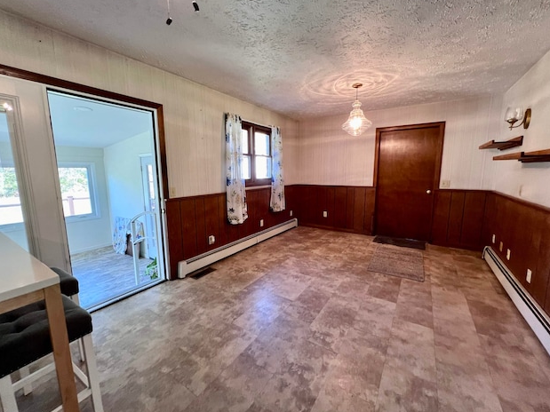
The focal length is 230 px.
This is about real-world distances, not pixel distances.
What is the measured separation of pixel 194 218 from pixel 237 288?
1.07m

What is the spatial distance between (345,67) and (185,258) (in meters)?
2.87

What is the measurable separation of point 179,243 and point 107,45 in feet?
6.77

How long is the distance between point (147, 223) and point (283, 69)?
149 inches

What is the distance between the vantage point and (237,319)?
204cm

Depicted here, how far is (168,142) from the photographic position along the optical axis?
104 inches

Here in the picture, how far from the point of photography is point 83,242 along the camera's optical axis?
5.10 meters

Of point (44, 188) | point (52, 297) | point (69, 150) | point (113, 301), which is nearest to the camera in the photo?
point (52, 297)

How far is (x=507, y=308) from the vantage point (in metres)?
2.15

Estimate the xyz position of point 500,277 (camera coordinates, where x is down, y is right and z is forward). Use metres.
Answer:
(0.80, 2.54, 2.61)

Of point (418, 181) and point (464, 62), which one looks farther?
point (418, 181)

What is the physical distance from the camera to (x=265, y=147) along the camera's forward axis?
437cm

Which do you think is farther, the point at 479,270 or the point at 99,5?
the point at 479,270

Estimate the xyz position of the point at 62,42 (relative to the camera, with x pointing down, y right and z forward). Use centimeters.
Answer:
(-131, -169, 183)

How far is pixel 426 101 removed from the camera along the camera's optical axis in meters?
3.64

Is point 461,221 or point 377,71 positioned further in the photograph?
point 461,221

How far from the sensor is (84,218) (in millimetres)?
5106

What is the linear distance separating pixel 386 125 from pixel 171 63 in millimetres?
3522

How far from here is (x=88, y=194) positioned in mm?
5228

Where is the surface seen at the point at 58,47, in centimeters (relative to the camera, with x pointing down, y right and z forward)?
(-125, -171, 181)

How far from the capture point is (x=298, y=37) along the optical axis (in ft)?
6.19

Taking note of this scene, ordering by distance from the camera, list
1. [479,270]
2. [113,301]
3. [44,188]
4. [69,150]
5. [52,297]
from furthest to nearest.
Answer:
[69,150]
[479,270]
[113,301]
[44,188]
[52,297]

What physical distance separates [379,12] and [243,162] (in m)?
2.53
